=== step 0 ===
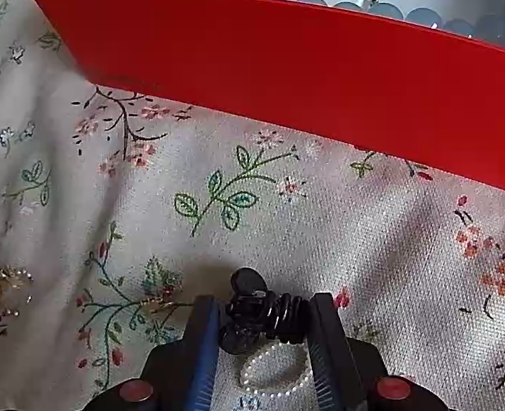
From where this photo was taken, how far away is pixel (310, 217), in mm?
Along the camera's viewing axis, pixel (310, 217) is 133 millimeters out.
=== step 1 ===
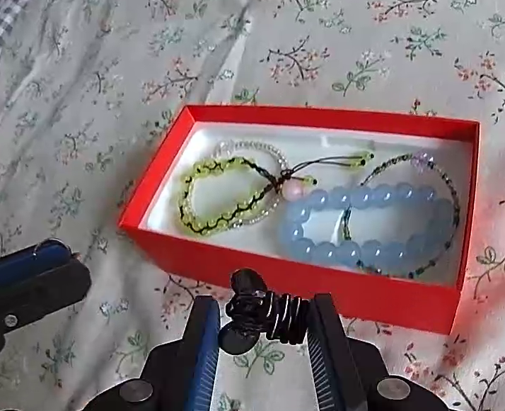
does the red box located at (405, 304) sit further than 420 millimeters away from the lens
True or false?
false
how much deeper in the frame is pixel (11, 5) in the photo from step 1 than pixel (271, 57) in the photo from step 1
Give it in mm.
The depth of pixel (11, 5) in the photo from step 1 exceeds that of pixel (271, 57) in the photo from step 1 by 394 millimeters.
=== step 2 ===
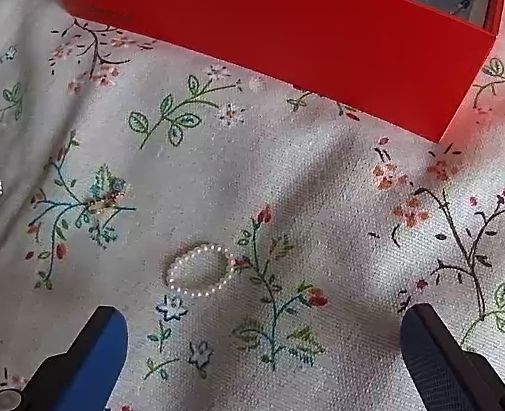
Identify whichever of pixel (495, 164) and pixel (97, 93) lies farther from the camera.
In this photo, of pixel (495, 164) and pixel (97, 93), the more distant one is pixel (97, 93).
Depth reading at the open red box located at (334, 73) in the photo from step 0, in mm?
The picture puts the open red box located at (334, 73) in the photo from step 0 at a depth of 112 millimeters.
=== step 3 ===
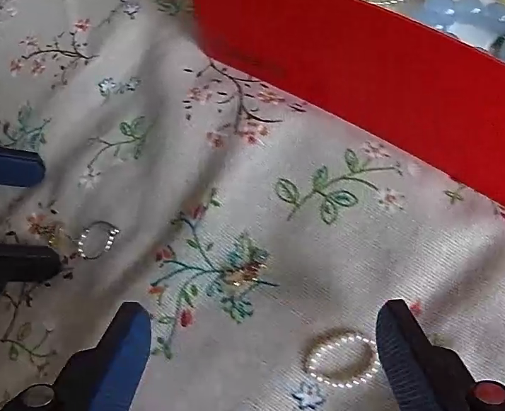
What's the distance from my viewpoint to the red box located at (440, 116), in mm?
In this image, the depth of the red box located at (440, 116) is roughly 126 millimeters.
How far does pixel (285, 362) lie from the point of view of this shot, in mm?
By my estimate, pixel (285, 362) is 128 millimeters from the camera.
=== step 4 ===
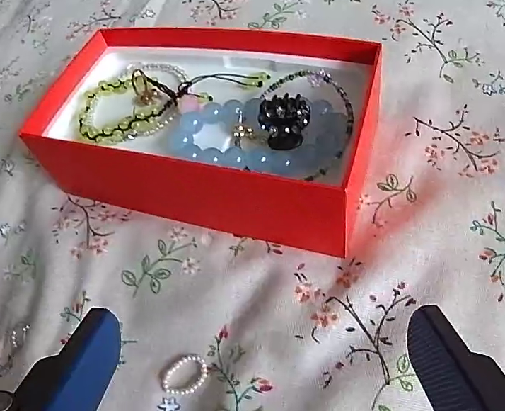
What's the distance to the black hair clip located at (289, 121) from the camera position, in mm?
The z-distance from the camera to the black hair clip located at (289, 121) is 192 millimeters.
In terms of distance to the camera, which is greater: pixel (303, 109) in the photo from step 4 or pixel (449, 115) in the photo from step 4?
Of pixel (303, 109) in the photo from step 4 and pixel (449, 115) in the photo from step 4, the camera is farther from pixel (449, 115) in the photo from step 4.
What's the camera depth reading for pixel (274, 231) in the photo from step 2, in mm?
Pixel (274, 231) in the photo from step 2 sits 140 millimeters from the camera.
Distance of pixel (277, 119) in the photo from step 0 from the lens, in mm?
Pixel (277, 119) in the photo from step 0 sits 143 millimeters from the camera.
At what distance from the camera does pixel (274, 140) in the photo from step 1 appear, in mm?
The estimated depth of pixel (274, 140) in the photo from step 1 from the camera is 249 millimeters.
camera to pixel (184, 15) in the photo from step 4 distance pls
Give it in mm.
The camera sees pixel (184, 15) in the photo from step 4 at a depth of 323 millimeters.
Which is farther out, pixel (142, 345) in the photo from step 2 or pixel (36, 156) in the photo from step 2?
Of pixel (142, 345) in the photo from step 2 and pixel (36, 156) in the photo from step 2, the one with the larger depth is pixel (36, 156) in the photo from step 2.
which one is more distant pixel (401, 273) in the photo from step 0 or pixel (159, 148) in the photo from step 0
Comparing how far pixel (401, 273) in the photo from step 0 and pixel (159, 148) in the photo from step 0 are from the camera, the farther is pixel (159, 148) in the photo from step 0.
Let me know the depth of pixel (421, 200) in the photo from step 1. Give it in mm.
Seen from the camera, pixel (421, 200) in the photo from step 1 lies at a depth of 195 millimeters.
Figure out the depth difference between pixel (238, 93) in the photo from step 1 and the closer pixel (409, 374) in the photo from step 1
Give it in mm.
Pixel (238, 93) in the photo from step 1 is more remote from the camera than pixel (409, 374) in the photo from step 1 by 148 millimeters.
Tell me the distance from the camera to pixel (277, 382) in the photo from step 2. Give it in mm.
Pixel (277, 382) in the photo from step 2 appears at a camera distance of 120 millimeters.
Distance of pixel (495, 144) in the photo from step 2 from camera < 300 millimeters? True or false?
true
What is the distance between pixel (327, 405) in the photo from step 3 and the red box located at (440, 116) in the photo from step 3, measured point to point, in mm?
The 3D distance between pixel (327, 405) in the photo from step 3 and the red box located at (440, 116) in the photo from step 3 comes to 96 millimeters.
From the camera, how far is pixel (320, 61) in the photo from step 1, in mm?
Looking through the camera, pixel (320, 61) in the photo from step 1 is about 318 millimeters away.
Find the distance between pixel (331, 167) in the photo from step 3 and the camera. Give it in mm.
The estimated depth of pixel (331, 167) in the photo from step 3 from the camera is 151 millimeters.
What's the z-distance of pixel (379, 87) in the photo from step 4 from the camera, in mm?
From where the picture was taken, pixel (379, 87) in the photo from step 4 is about 201 millimeters away.
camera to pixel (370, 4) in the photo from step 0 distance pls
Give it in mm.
Looking through the camera, pixel (370, 4) in the photo from step 0 is about 122 millimeters away.
